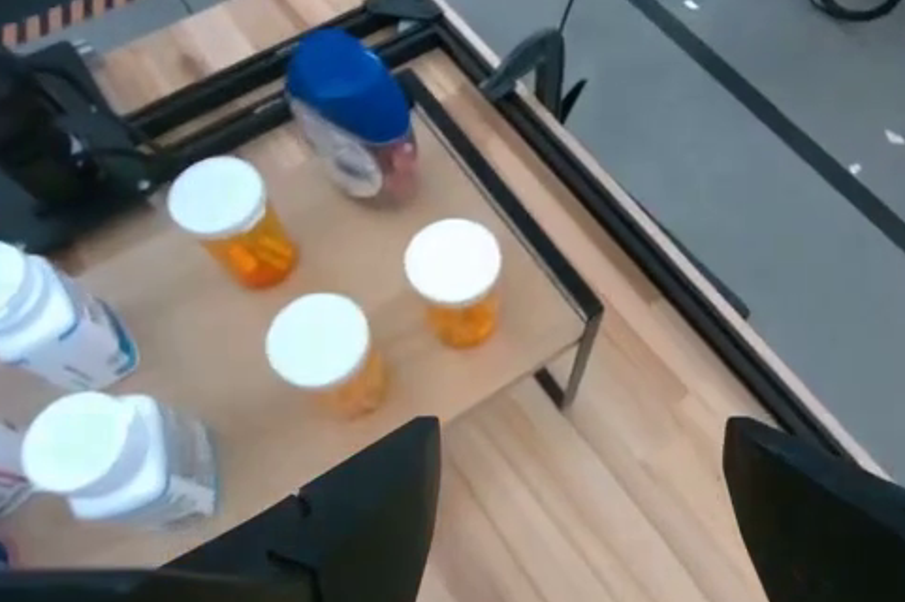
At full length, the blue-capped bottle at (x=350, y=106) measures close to 97 millimetres.
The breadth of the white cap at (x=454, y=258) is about 45 millimetres.
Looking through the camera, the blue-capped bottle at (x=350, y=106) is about 300 millimetres away.
